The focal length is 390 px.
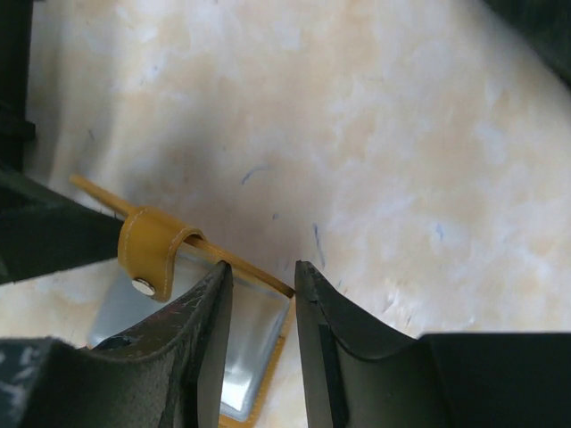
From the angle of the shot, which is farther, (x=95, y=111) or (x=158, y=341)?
(x=95, y=111)

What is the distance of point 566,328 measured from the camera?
0.673 feet

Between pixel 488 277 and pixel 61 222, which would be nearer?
pixel 61 222

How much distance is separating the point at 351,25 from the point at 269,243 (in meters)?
0.135

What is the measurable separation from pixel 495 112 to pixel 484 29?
4.8 cm

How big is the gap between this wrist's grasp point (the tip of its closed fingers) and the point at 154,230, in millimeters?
52

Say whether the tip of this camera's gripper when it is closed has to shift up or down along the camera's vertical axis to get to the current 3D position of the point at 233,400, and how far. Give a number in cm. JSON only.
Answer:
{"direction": "down", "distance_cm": 8.2}

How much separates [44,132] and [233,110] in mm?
120

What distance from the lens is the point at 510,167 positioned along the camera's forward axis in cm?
21.3

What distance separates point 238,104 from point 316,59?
0.052 m

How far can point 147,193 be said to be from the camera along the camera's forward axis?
22.6 cm

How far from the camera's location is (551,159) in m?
0.212

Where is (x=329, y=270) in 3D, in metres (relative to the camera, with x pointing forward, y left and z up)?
(0.216, -0.024, -0.032)

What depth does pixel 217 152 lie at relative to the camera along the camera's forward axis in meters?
0.225

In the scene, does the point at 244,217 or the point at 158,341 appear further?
the point at 244,217

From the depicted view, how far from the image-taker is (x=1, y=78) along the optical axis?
0.210 meters

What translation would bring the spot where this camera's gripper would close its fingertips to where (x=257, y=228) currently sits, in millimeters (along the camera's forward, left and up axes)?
(71, 8, 13)

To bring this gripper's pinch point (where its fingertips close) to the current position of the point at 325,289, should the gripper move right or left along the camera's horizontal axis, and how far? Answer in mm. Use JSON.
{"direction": "right", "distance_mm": 19}

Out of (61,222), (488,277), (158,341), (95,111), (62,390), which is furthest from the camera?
(95,111)

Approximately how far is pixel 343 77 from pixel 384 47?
0.029m

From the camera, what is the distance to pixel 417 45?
221mm

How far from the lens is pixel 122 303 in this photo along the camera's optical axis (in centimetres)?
22.2

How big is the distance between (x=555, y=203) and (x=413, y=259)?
0.081m

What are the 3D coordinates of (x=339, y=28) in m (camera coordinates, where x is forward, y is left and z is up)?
(0.225, -0.031, 0.108)

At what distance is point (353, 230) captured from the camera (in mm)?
216

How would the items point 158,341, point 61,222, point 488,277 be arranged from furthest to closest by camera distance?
point 488,277
point 61,222
point 158,341

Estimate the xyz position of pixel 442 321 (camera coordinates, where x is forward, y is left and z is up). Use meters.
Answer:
(0.210, -0.085, -0.058)
